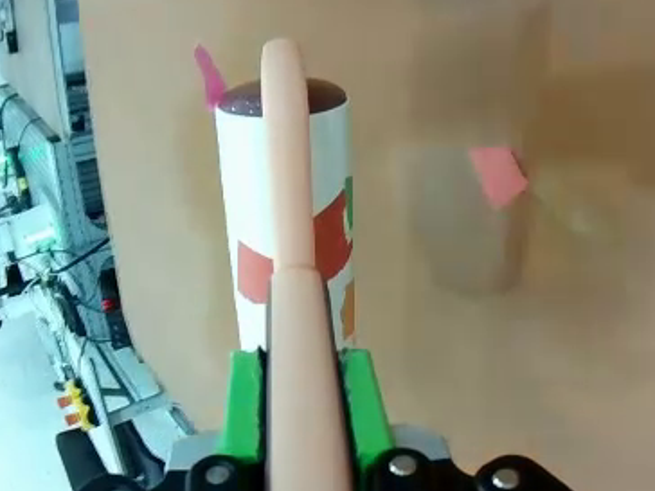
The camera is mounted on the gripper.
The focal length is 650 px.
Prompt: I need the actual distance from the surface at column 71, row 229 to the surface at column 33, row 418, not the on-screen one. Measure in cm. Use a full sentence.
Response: The vector from the surface at column 71, row 229 to the surface at column 33, row 418 has a length of 195.2 cm.

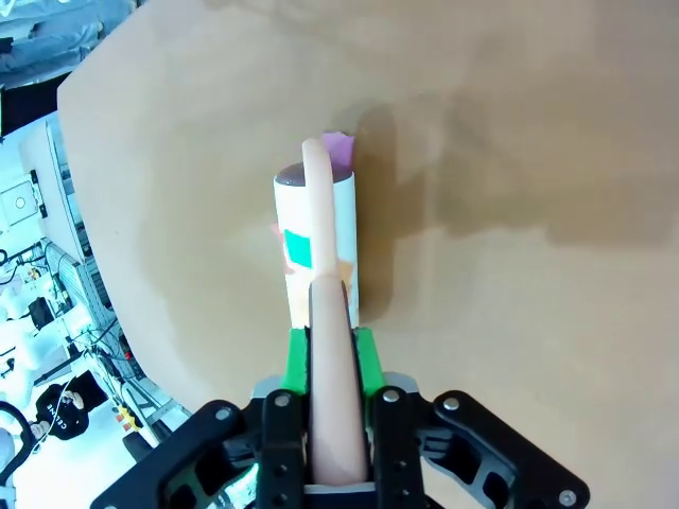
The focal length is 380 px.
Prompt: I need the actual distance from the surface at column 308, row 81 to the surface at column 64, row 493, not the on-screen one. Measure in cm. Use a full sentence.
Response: The vector from the surface at column 308, row 81 to the surface at column 64, row 493 has a length of 353.0 cm.

